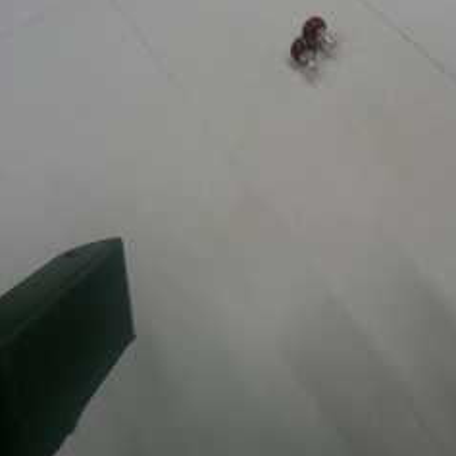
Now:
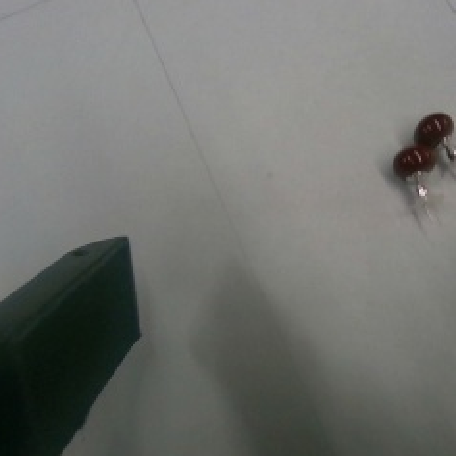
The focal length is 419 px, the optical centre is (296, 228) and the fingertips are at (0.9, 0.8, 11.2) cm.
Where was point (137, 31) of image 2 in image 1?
[116, 17]
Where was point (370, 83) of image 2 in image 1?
[272, 14]
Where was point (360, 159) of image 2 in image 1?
[271, 59]
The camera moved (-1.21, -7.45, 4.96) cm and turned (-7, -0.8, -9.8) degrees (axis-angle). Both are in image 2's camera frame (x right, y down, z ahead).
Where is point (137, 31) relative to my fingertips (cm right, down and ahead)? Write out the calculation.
Same point in image 1: (116, 17)
Lens distortion: small
With the camera's turn undone = (116, 17) rotated by (7, 0.8, 9.8) degrees = (155, -80)
Disparity in y = -80 - 31 = -111 px
Pixels from centre = -80 - 228 = -308 px
Depth = (focal length · move down - pixels from centre · move ahead) / disparity = (419 · (-7.45) - (-308) · 4.96) / (-111) = (-3121.55 - (-1527.68)) / (-111) = -1593.87 / (-111) = 14.4 cm
Right of the camera = (x - centre x) · depth / focal length = (137 - 296) · 14.4 / 419 = -5.5 cm
Down from the camera = (y - centre y) · depth / focal length = (31 - 228) · 14.4 / 419 = -6.8 cm
Offset = (right, down, depth) - fingertips = (-5.5, -6.8, 14.4) - (0.9, 0.8, 11.2) = (-6.4, -7.6, 3.2) cm
Between the fingers? no
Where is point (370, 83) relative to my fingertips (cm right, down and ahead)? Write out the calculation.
Same point in image 1: (272, 14)
Lens distortion: small
With the camera's turn undone = (272, 14) rotated by (7, 0.8, 9.8) degrees = (320, -56)
Disparity in y = -56 - 83 = -139 px
Pixels from centre = -56 - 228 = -284 px
Depth = (focal length · move down - pixels from centre · move ahead) / disparity = (419 · (-7.45) - (-284) · 4.96) / (-139) = (-3121.55 - (-1408.64)) / (-139) = -1712.91 / (-139) = 12.3 cm
Right of the camera = (x - centre x) · depth / focal length = (370 - 296) · 12.3 / 419 = 2.2 cm
Down from the camera = (y - centre y) · depth / focal length = (83 - 228) · 12.3 / 419 = -4.3 cm
Offset = (right, down, depth) - fingertips = (2.2, -4.3, 12.3) - (0.9, 0.8, 11.2) = (1.3, -5.1, 1.1) cm
Between the fingers? no
